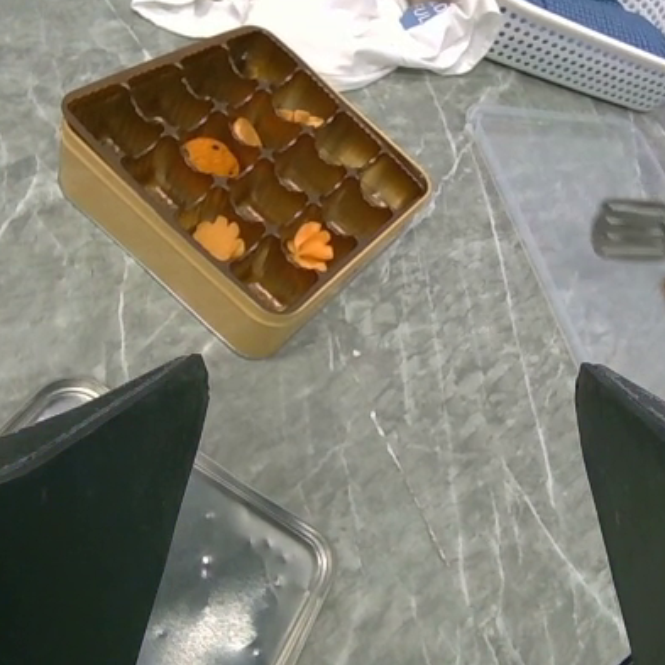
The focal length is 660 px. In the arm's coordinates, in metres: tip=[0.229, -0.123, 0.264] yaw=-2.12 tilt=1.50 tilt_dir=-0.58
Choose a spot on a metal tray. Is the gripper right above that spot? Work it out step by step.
Metal tray: at (246, 579)
Going straight down, the gripper lands at: (188, 584)
Gap right in the image ≈ 0.030 m
Gap up in the image ≈ 0.005 m
Image right, in the arm's axes = (cos(yaw), sin(yaw)) = (cos(-2.12), sin(-2.12)) = (-0.522, -0.853)
Image up, in the arm's axes = (-sin(yaw), cos(yaw)) = (0.853, -0.522)
Move = gap right × image right + gap up × image up = 0.030 × (-0.522, -0.853) + 0.005 × (0.853, -0.522) = (-0.011, -0.028) m
New position = tip + move = (0.229, -0.123) + (-0.011, -0.028) = (0.218, -0.151) m
Length of the move = √((-0.011)² + (-0.028)²) = 0.030 m
Lined up (within 0.02 m)? 0.030 ≥ 0.02, so no
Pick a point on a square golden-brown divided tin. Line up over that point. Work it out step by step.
Square golden-brown divided tin: at (220, 127)
Going straight down, the gripper lands at: (188, 584)
Gap right in the image ≈ -0.043 m (measured in the arm's xy plane; from this camera angle, the point appears right of the landing spot)
Gap up in the image ≈ 0.271 m
Image right, in the arm's axes = (cos(yaw), sin(yaw)) = (cos(-2.12), sin(-2.12)) = (-0.522, -0.853)
Image up, in the arm's axes = (-sin(yaw), cos(yaw)) = (0.853, -0.522)
Move = gap right × image right + gap up × image up = -0.043 × (-0.522, -0.853) + 0.271 × (0.853, -0.522) = (0.254, -0.105) m
New position = tip + move = (0.229, -0.123) + (0.254, -0.105) = (0.483, -0.228) m
Length of the move = √(0.254² + (-0.105)²) = 0.275 m
Already lined up (within 0.02 m)? 0.275 ≥ 0.02, so no
